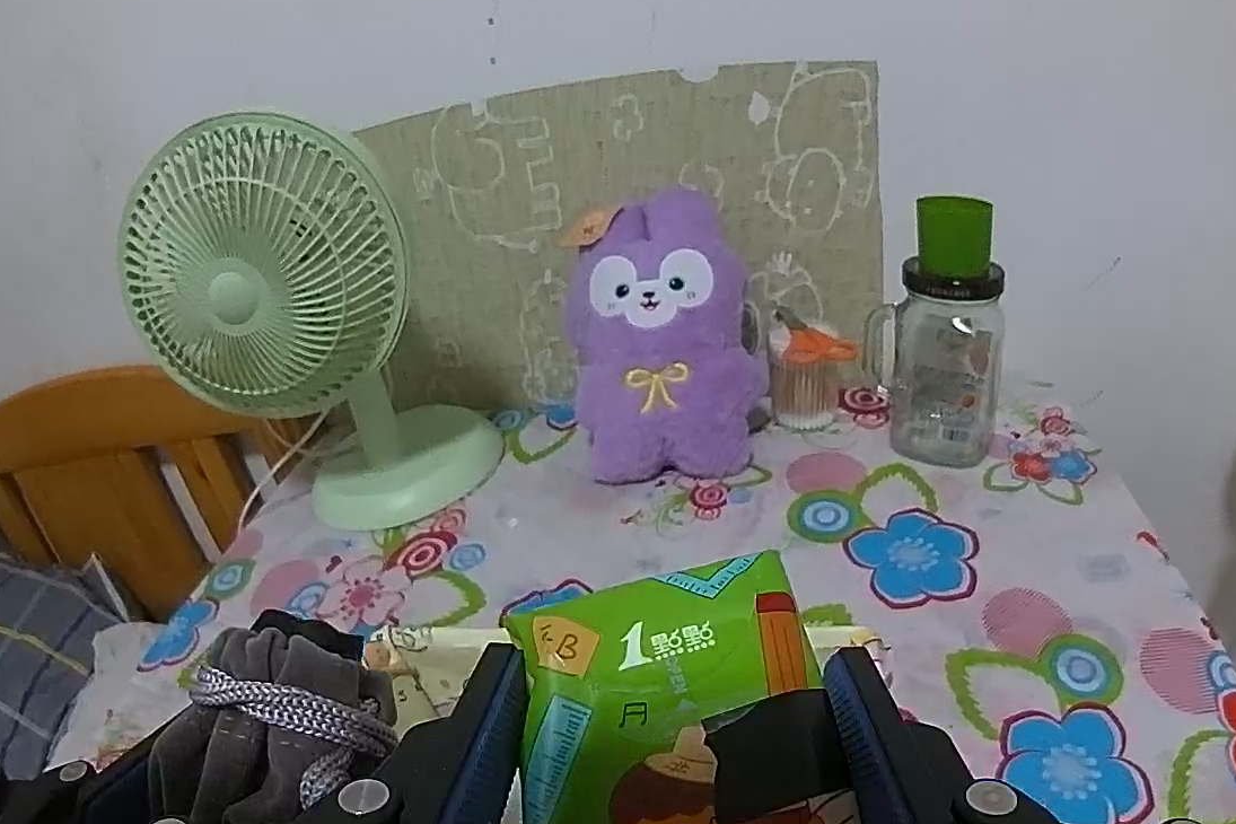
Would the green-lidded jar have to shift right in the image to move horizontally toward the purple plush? no
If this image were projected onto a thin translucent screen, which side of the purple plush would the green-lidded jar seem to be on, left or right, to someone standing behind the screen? left
